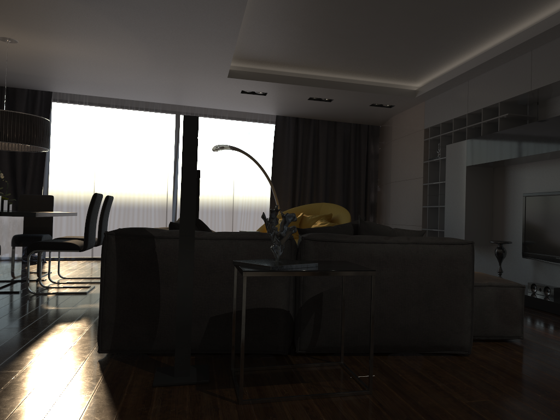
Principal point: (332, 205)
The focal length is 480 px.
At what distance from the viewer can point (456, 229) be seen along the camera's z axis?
5.99m

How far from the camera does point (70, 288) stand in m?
4.85

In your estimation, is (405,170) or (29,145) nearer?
(29,145)

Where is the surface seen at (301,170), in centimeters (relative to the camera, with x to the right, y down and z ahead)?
(-57, -62, 858)

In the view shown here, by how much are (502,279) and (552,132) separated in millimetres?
1841

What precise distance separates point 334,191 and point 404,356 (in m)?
6.10

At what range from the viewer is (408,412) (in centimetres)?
200

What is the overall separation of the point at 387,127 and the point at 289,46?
336 centimetres

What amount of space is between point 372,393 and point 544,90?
12.3 feet

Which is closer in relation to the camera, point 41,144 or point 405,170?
point 41,144

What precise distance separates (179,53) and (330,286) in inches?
142

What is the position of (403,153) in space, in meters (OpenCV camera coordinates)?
(1.12, -0.81, 7.57)

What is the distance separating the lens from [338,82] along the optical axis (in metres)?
6.44

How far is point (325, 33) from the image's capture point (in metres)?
4.96

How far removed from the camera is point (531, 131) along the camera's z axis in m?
4.72

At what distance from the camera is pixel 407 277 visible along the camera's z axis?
2.76m

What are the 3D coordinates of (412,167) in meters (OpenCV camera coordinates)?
(1.20, -0.57, 7.25)

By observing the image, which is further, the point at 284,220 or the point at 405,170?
the point at 405,170

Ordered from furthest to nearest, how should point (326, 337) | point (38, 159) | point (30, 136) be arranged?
point (38, 159) > point (30, 136) > point (326, 337)

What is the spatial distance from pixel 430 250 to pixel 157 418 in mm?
1669

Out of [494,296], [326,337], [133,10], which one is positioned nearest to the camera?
[326,337]

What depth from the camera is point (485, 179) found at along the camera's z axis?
19.4ft

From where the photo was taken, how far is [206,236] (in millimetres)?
2715
